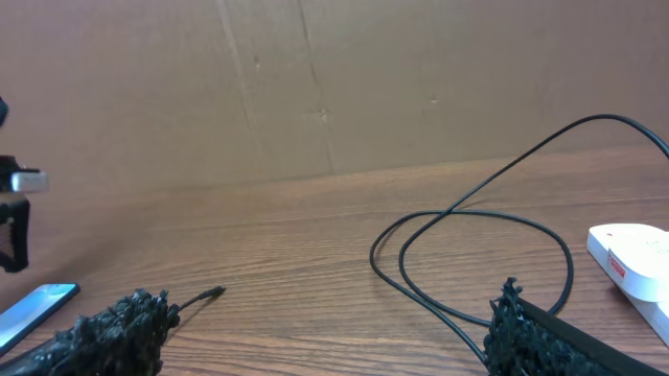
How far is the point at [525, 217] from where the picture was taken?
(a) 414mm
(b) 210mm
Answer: (a) 414mm
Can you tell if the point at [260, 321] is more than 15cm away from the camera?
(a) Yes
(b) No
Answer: (a) Yes
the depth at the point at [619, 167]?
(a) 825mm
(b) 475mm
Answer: (b) 475mm
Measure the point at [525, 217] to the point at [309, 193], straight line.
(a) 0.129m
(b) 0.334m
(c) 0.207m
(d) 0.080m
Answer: (b) 0.334m
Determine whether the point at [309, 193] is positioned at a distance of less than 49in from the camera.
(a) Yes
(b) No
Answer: (a) Yes
